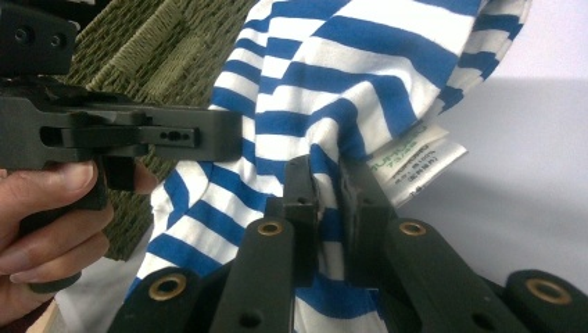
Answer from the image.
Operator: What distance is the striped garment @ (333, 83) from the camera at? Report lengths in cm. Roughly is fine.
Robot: 10 cm.
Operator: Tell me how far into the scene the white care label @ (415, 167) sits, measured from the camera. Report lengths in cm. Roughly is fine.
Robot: 10 cm.
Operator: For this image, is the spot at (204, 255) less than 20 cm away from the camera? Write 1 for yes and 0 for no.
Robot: 1
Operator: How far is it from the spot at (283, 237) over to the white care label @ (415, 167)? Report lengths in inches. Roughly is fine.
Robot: 2 in.
